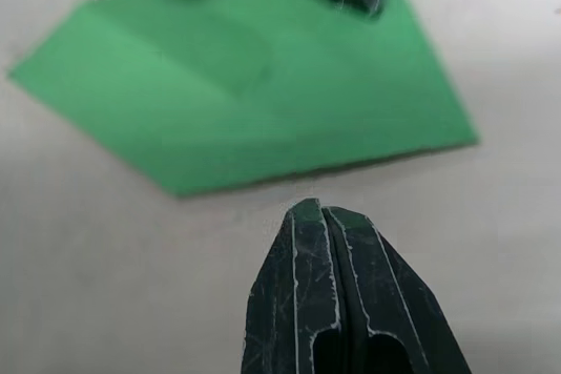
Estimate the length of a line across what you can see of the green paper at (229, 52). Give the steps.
Physical span: about 15.4 cm
Edges: (25, 89), (415, 19)
Span in the image = sqrt((415 - 25)^2 + (89 - 19)^2) = 396 px
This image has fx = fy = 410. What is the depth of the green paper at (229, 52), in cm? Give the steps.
Distance from the camera = focal length * physical span / span in the image = 410 * 15.4 / 396 = 15.9 cm
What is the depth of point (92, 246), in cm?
12.2
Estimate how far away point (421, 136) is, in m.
0.143
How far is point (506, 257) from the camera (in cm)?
12.3
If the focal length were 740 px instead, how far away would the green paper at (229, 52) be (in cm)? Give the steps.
Distance from the camera = focal length * physical span / span in the image = 740 * 15.4 / 396 = 28.8 cm
